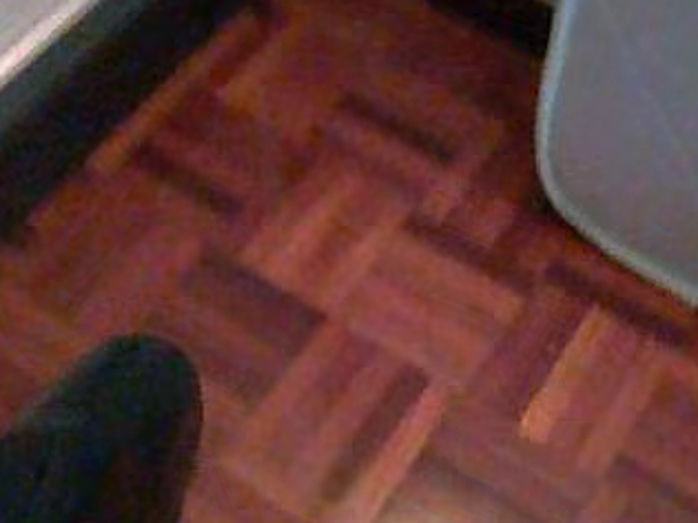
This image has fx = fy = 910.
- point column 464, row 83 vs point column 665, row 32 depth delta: 30 centimeters
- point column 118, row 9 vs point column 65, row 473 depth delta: 70 centimeters
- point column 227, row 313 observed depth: 71 centimeters
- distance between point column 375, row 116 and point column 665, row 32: 33 centimeters
